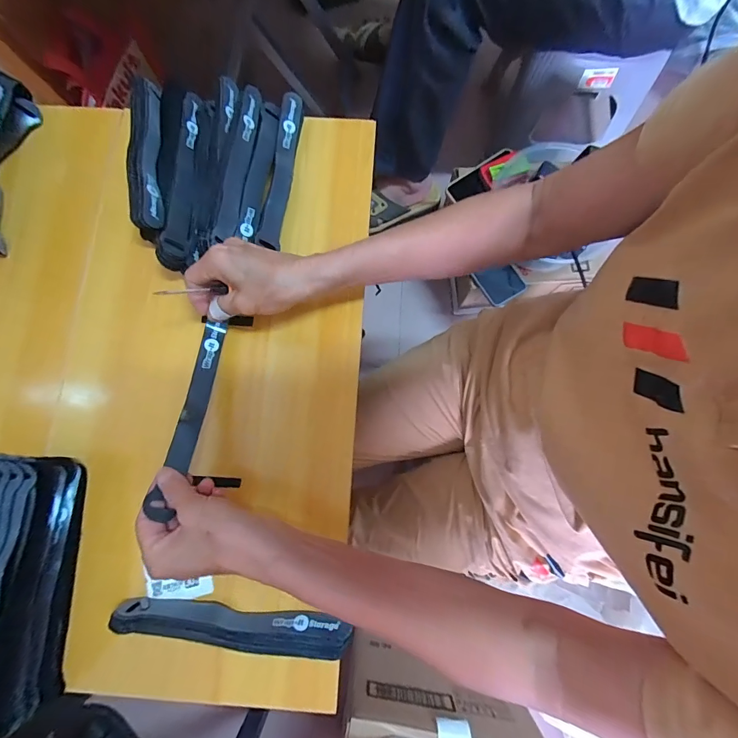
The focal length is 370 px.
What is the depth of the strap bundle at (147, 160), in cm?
39.4
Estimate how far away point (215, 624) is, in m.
0.309
